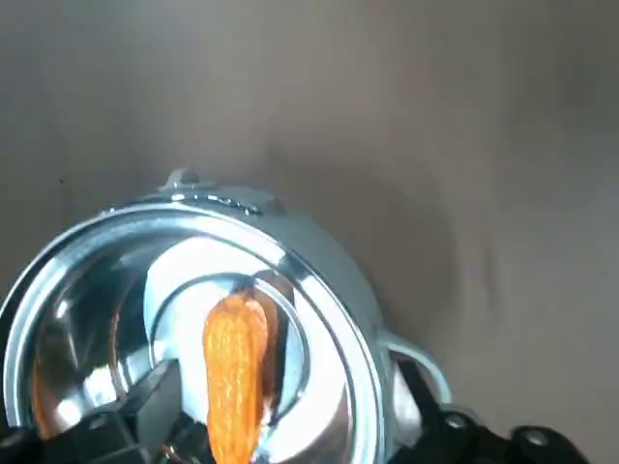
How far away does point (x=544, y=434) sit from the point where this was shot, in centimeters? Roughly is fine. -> 9
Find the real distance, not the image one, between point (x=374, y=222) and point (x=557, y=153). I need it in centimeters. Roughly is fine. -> 16
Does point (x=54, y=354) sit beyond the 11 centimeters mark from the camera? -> Yes.
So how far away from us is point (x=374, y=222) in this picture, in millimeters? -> 322
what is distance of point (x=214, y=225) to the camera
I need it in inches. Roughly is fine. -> 8
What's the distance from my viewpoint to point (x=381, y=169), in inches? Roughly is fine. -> 13
